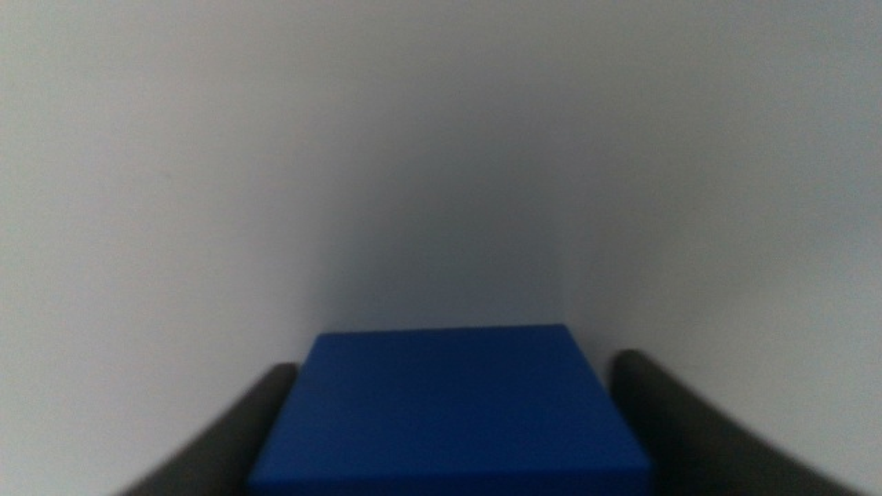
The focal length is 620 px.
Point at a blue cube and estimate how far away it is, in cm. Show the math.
Pixel: (458, 412)
Edges: (281, 410), (616, 410)
Apparent span = 616 - 281 = 335 px
Physical span ≈ 5.5 cm
Distance = focal length * physical span / apparent span = 620 * 5.5 / 335 = 10.2 cm
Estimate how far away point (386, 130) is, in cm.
12.5
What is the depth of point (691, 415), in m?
0.090
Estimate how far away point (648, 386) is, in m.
0.100
